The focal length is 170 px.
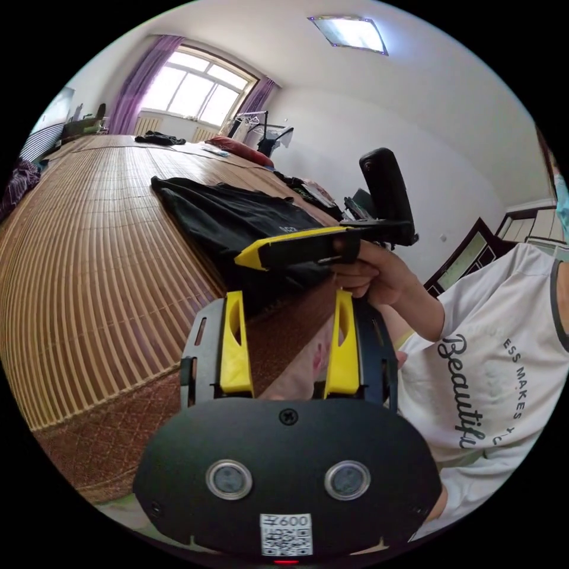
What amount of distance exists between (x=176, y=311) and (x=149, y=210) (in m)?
0.344

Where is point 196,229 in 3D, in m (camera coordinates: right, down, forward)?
(-0.221, -0.146, 0.351)

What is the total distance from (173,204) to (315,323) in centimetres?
50.4

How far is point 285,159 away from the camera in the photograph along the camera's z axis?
4.010 m

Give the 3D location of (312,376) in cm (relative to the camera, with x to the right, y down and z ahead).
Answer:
(5.0, 18.1, 32.4)

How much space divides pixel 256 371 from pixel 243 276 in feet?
0.600

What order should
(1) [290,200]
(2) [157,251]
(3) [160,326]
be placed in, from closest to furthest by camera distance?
(3) [160,326], (2) [157,251], (1) [290,200]

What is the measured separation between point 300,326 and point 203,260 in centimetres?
25.9

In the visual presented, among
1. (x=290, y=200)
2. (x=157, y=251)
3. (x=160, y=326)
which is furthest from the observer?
(x=290, y=200)

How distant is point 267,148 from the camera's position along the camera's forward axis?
10.864 feet

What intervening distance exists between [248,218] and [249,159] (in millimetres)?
2099

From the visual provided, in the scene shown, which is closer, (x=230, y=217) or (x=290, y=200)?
(x=230, y=217)

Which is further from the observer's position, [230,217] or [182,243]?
[230,217]

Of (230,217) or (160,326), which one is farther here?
(230,217)

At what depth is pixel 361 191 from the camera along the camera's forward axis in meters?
2.956

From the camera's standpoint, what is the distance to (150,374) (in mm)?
152

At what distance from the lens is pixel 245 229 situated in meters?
0.462

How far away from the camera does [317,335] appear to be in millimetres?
388

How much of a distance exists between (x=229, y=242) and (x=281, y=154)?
5.322 metres

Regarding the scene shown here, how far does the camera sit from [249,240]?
43.6cm

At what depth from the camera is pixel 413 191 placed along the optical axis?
2719 mm

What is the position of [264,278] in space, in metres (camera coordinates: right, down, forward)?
(-0.053, -0.026, 0.359)

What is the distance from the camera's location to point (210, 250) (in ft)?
1.146
